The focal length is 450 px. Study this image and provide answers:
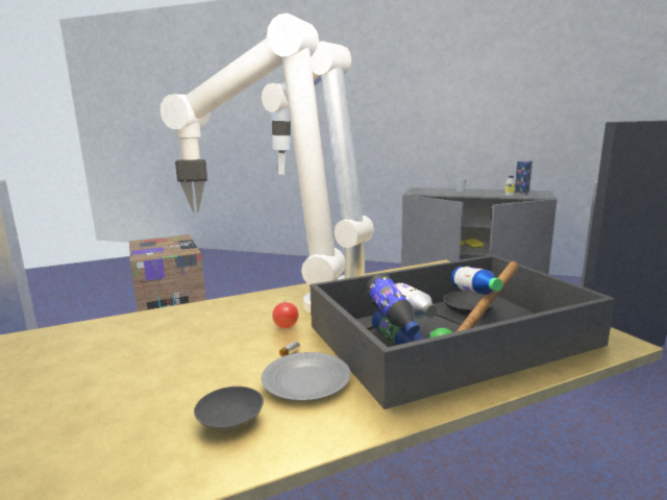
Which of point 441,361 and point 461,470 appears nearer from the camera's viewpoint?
point 441,361

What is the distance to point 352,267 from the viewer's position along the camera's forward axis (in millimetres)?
1422

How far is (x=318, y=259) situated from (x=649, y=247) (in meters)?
2.124

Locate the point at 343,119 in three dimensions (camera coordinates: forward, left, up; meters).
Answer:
(1.335, -0.029, 0.385)

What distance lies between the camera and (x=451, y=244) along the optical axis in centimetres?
264.0

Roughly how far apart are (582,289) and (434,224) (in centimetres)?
162.7

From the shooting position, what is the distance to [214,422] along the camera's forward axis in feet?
2.690

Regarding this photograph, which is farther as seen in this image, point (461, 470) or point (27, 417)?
point (461, 470)

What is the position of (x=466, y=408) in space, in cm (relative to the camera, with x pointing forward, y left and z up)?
(84.9, -24.9, -29.8)

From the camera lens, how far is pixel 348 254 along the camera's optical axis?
1417 mm

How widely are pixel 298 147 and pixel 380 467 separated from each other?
1.341m

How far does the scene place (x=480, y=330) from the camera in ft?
2.951

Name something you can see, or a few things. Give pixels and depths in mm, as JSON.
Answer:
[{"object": "bowl", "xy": [228, 407], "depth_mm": 861}, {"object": "bottle", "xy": [475, 280], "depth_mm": 1111}]

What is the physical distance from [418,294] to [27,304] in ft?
4.494

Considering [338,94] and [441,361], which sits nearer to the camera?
[441,361]

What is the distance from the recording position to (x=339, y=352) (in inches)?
40.80

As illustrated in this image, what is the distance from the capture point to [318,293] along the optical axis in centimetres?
112.0

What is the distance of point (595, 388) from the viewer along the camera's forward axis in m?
2.332
